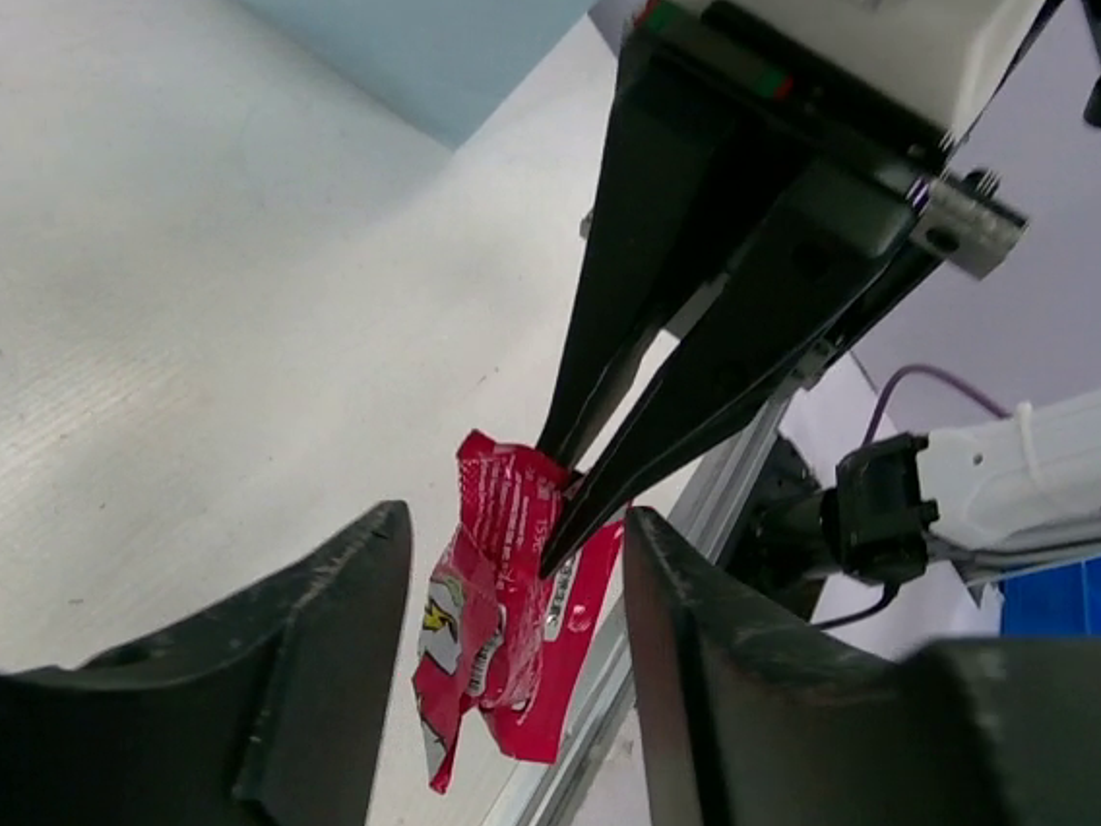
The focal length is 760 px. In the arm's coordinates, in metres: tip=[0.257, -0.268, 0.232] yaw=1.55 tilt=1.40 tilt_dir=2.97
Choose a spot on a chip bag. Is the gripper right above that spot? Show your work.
Chip bag: at (506, 636)
Spot straight below the gripper: (170, 658)
Gap right in the image ~ 0.022 m
Gap up in the image ~ -0.015 m, ignoring height (the point only appears above the landing spot because of the viewpoint)
Image right, in the arm's axes = (cos(yaw), sin(yaw)) = (cos(1.55), sin(1.55)) = (0.021, 1.000)
Image up, in the arm's axes = (-sin(yaw), cos(yaw)) = (-1.000, 0.021)
Move = gap right * image right + gap up * image up = 0.022 * (0.021, 1.000) + (-0.015) * (-1.000, 0.021) = (0.015, 0.022) m
Goal = tip + move = (0.257, -0.268) + (0.015, 0.022) = (0.272, -0.246) m
Distance to move = sqrt(0.015**2 + 0.022**2) = 0.027 m
Lined up (within 0.02 m)? 0.027 >= 0.02, so no
